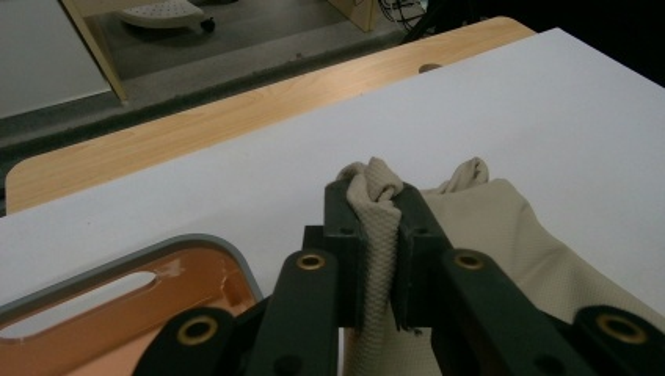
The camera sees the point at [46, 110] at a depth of 120 centimeters.
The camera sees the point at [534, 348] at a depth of 5 centimeters.
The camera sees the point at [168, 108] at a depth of 129 centimeters.
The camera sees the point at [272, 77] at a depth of 144 centimeters.
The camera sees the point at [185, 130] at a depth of 41 centimeters.
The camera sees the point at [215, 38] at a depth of 160 centimeters.
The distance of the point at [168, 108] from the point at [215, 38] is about 51 centimeters.
